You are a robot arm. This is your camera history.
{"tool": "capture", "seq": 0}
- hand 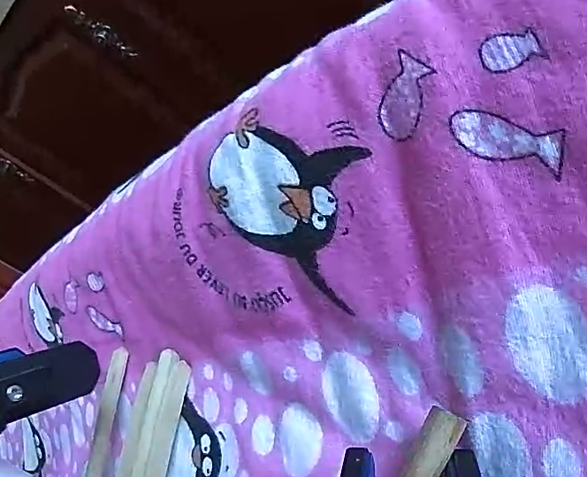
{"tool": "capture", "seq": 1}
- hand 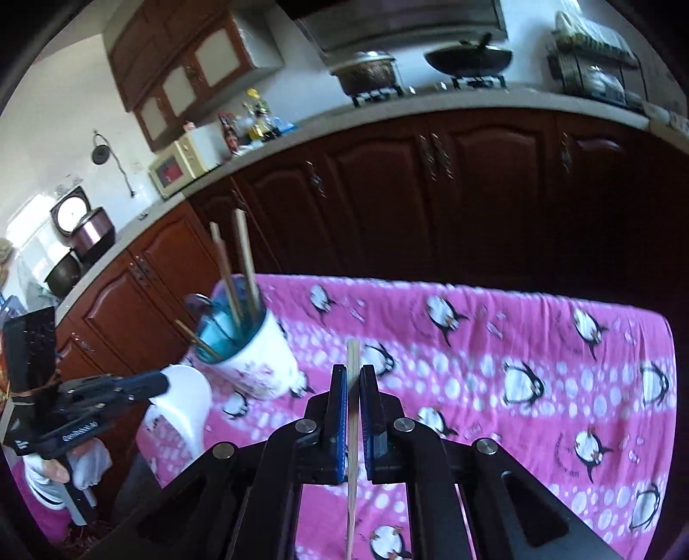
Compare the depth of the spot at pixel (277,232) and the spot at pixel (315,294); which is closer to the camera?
The spot at pixel (315,294).
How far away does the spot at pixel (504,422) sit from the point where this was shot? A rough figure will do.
230 millimeters.
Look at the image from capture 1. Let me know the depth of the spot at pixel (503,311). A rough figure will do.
277 millimeters.
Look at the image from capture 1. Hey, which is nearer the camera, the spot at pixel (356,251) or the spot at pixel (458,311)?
The spot at pixel (458,311).
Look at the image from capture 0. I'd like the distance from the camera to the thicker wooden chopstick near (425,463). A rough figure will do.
109 millimeters.
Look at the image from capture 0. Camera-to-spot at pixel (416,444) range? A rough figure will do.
113 millimeters.
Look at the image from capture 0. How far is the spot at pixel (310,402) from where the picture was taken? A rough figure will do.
149 millimeters.
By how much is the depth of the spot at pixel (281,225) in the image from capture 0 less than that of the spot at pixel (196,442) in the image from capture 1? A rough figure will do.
35 millimeters.
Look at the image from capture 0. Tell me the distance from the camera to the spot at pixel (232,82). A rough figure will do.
843 millimeters.
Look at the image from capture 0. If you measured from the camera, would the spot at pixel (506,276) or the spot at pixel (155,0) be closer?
The spot at pixel (506,276).
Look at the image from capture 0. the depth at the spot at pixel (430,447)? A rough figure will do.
110 millimeters.
